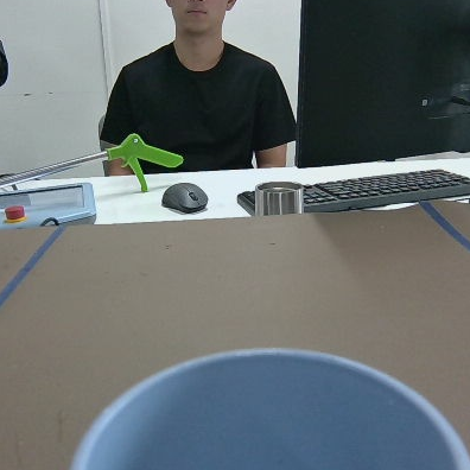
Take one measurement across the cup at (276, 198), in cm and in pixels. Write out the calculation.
Physical size ≈ 5.4 cm
Edges: (255, 198), (302, 198)
Size in the image = 302 - 255 = 47 px
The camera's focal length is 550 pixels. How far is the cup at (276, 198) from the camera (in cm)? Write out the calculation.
Distance = focal length * physical size / size in the image = 550 * 5.4 / 47 = 63.2 cm
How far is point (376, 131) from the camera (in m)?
0.689
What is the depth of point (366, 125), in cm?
68.2
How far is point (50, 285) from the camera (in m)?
0.454
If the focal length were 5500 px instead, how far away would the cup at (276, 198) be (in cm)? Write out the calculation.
Distance = focal length * physical size / size in the image = 5500 * 5.4 / 47 = 631.9 cm
